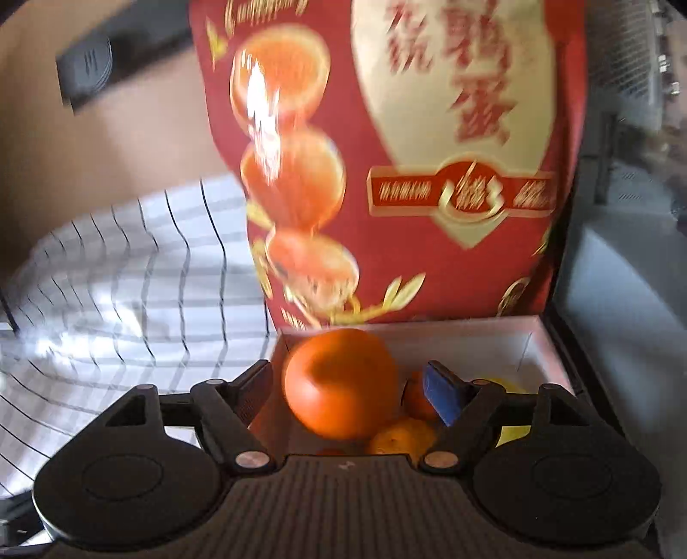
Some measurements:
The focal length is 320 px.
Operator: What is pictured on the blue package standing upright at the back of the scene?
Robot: The package is red, not blue.
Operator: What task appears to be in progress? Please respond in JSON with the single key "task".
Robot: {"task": "grasping or placing a round orange fruit at an open box"}
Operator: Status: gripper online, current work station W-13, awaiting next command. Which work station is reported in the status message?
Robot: The reported work station is W-13.
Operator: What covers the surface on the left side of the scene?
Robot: The surface on the left is covered by a white cloth with a pattern of dark grid lines.
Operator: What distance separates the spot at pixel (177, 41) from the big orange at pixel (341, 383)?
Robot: 0.326 m
